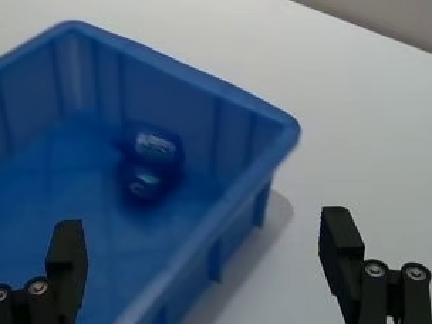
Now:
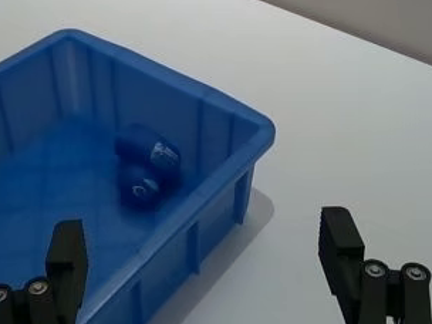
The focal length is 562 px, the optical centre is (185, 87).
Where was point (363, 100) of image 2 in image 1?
[375, 94]
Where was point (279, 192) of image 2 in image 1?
[298, 193]
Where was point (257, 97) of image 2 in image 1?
[267, 91]
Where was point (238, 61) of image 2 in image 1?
[244, 54]
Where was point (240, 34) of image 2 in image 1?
[245, 25]
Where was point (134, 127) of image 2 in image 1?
[145, 125]
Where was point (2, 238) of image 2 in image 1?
[6, 246]
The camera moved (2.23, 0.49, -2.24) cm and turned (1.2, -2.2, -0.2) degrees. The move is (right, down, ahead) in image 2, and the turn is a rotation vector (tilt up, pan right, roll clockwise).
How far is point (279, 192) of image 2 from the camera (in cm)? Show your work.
Same point in image 1: (298, 193)
Lens distortion: small
With the camera's turn undone = (298, 193) rotated by (-1.2, 2.2, 0.2) degrees = (321, 207)
Disparity in x = 321 - 279 = 42 px
Pixels from centre = 321 - 185 = 136 px
Depth = (focal length × move right - pixels from centre × move ahead) / disparity = (562 × 2.23 - 136 × (-2.24)) / 42 = (1253.26 - (-304.64)) / 42 = 1557.9 / 42 = 37.1 cm
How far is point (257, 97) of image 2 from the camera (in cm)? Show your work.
Same point in image 1: (267, 91)
Lens distortion: small
With the camera's turn undone = (267, 91) rotated by (-1.2, 2.2, 0.2) degrees = (289, 103)
Disparity in x = 289 - 257 = 32 px
Pixels from centre = 289 - 185 = 104 px
Depth = (focal length × move right - pixels from centre × move ahead) / disparity = (562 × 2.23 - 104 × (-2.24)) / 32 = (1253.26 - (-232.96)) / 32 = 1486.22 / 32 = 46.4 cm
